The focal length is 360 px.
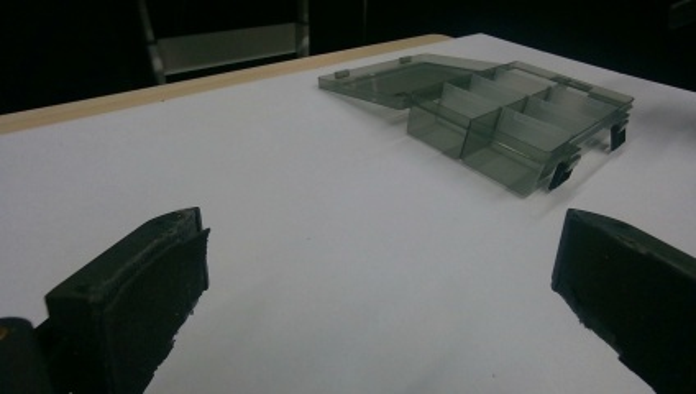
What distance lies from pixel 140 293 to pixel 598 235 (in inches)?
3.64

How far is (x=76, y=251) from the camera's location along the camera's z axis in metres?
0.21

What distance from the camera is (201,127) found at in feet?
1.09

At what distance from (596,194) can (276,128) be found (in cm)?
28.4

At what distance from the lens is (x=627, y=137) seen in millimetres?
376

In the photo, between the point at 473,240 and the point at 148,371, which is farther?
the point at 473,240

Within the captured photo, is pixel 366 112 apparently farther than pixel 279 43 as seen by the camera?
No

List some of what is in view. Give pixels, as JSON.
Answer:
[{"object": "box", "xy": [501, 123]}]

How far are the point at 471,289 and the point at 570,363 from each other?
0.06 meters

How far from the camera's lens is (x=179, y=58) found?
87.5 centimetres

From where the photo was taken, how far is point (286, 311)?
18.9 cm

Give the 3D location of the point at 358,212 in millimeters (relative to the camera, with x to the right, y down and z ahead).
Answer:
(7, 11, 254)

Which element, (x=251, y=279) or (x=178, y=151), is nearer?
(x=251, y=279)

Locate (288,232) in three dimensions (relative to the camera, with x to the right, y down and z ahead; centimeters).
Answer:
(-4.0, 2.3, 23.5)

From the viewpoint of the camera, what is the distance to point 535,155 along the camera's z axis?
26.1 cm

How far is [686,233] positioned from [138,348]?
1.141ft

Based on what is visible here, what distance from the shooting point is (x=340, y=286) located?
203 millimetres

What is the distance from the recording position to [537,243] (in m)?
0.24
